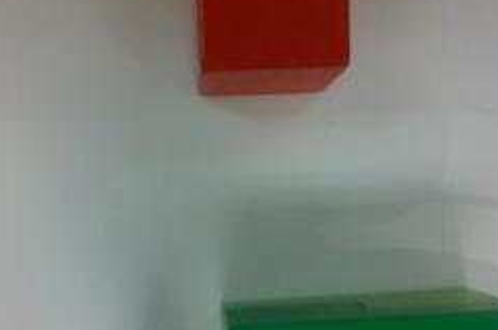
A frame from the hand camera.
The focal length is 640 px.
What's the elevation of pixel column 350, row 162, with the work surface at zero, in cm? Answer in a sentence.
Measured up from the work surface, pixel column 350, row 162 is at 0.0 centimeters.
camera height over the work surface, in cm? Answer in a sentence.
The lens's height over the work surface is 15.1 centimeters.
